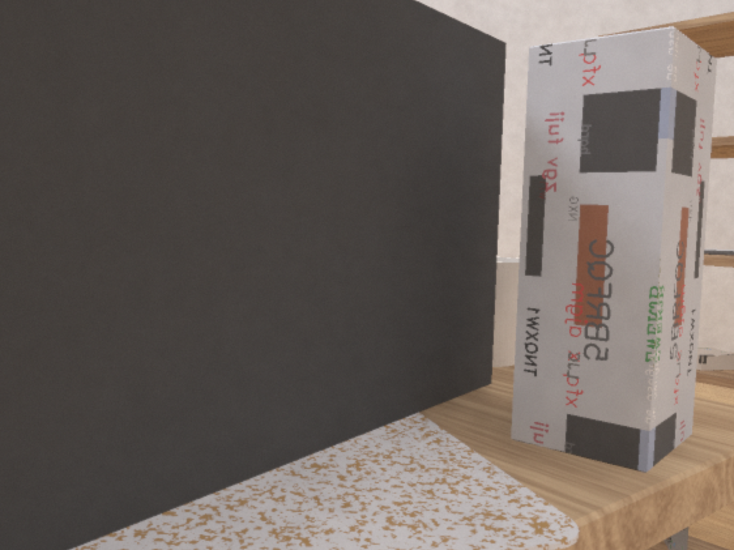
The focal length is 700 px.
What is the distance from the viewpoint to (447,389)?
0.420 metres

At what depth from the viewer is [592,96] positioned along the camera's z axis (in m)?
0.325

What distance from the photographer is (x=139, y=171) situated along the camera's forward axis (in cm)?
23.4

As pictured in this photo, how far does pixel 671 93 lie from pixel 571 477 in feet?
0.562

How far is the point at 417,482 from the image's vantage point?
0.292 meters

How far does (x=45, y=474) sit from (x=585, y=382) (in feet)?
0.770

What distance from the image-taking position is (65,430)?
0.219 m

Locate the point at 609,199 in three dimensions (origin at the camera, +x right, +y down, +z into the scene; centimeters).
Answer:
(11.0, -3.4, 32.3)

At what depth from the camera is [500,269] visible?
514mm

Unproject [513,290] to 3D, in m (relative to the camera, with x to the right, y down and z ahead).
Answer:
(0.108, 0.011, 0.521)

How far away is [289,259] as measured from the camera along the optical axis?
0.979 ft

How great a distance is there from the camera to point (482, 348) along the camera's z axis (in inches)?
17.87

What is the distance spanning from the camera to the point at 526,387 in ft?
1.157

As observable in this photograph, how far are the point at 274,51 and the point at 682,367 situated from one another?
24.6 centimetres

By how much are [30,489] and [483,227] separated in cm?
30.6

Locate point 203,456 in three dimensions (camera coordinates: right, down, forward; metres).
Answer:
(-0.063, 0.069, 0.267)
